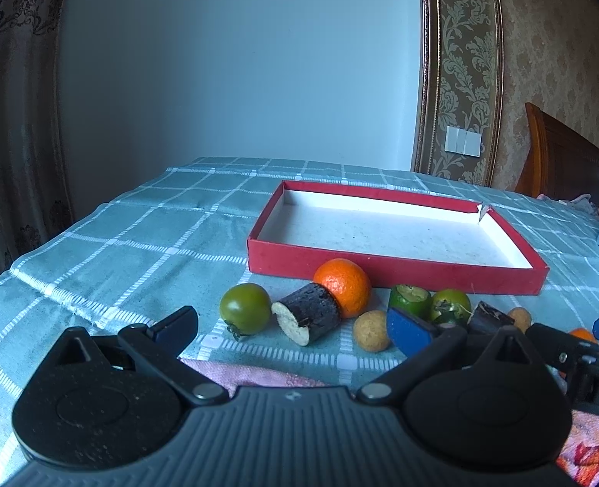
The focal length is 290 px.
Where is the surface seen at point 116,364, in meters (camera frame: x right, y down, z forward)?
(-0.068, 0.045, 0.084)

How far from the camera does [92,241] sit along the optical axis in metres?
0.285

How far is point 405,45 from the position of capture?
0.759 m

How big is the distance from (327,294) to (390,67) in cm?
91.1

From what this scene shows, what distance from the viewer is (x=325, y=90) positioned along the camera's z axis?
81.2cm

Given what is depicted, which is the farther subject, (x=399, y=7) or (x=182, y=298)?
(x=399, y=7)

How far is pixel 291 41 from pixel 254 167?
47.0 centimetres

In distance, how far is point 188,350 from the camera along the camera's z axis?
169 mm

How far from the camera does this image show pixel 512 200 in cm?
58.2

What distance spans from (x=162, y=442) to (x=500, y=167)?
136.3cm

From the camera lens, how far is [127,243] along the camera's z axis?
288 millimetres

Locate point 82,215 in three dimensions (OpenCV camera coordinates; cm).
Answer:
(-80.6, -10.0, 84.0)

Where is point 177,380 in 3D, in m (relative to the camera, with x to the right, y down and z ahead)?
(-0.032, 0.036, 0.065)

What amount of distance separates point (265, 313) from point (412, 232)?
24.1 cm

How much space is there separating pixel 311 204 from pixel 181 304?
0.246 m

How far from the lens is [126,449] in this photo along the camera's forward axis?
37mm

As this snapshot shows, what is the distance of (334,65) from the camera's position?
778 mm

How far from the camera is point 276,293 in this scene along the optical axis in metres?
0.234

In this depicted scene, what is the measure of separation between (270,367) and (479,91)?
3.645ft

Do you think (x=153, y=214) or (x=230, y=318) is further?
(x=153, y=214)

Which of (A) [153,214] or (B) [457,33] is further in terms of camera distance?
(B) [457,33]

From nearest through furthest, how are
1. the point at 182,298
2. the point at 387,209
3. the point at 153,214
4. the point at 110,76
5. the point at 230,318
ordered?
1. the point at 230,318
2. the point at 182,298
3. the point at 153,214
4. the point at 387,209
5. the point at 110,76

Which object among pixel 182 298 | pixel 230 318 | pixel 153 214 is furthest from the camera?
pixel 153 214
